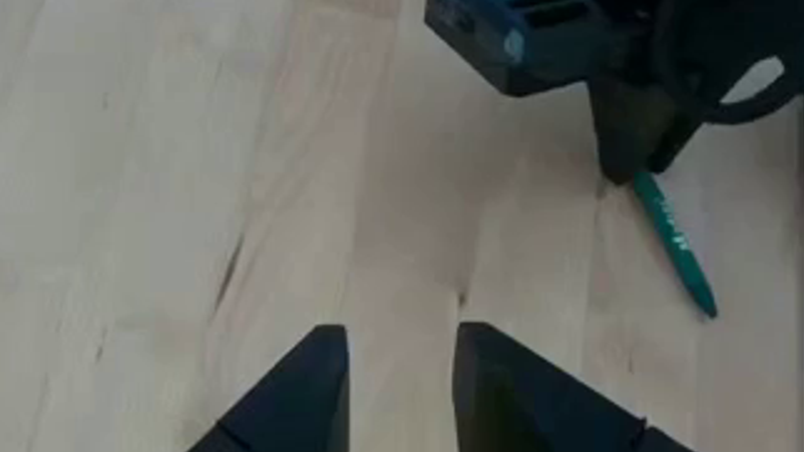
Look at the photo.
(1) Quick check: fingertips to the dark green crayon, along the approach axis, how far?
(A) 22 centimeters
(B) 42 centimeters
(C) 78 centimeters
(D) 147 centimeters
Solution: A
(2) From the wrist camera, does the dark green crayon show up left or right of the gripper?
(A) left
(B) right
Solution: B
